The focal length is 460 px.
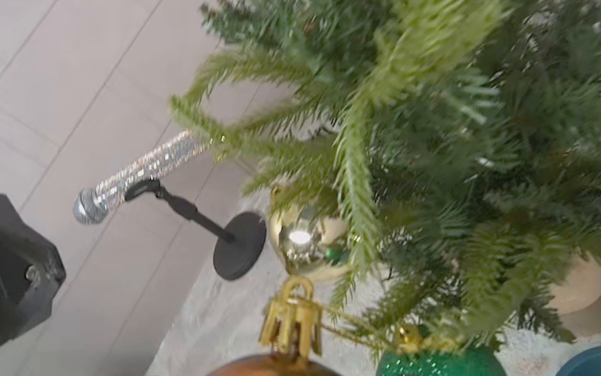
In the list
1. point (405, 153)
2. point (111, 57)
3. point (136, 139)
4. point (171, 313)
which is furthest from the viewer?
point (171, 313)

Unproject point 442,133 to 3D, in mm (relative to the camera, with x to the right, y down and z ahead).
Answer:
(59, -22, 196)

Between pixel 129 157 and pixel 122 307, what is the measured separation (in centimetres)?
25.4

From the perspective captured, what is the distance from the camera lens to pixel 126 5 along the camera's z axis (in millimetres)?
751

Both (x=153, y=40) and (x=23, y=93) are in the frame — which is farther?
(x=153, y=40)

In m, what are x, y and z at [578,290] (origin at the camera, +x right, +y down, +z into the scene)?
(0.217, 0.072, 0.383)

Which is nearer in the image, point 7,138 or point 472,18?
point 472,18

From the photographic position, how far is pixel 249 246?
2.505ft

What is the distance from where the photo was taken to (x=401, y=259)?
0.255 m

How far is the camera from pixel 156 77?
2.642 ft

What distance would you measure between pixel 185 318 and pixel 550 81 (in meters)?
0.710

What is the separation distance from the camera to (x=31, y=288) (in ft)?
0.711

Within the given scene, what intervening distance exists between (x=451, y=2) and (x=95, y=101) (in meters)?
0.753

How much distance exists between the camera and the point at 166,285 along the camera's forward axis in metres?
0.888

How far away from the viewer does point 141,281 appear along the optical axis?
0.858 metres

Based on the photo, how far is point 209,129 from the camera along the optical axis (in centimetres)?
22.4

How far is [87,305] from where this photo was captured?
0.808 meters

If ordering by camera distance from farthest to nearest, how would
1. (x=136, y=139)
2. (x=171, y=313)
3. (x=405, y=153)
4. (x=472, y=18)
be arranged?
1. (x=171, y=313)
2. (x=136, y=139)
3. (x=405, y=153)
4. (x=472, y=18)

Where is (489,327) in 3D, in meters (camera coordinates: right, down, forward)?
(0.076, 0.051, 0.198)

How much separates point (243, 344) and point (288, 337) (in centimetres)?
61.4

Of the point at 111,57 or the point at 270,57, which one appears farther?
the point at 111,57

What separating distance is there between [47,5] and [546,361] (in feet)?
2.563

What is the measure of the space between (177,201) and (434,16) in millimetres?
628
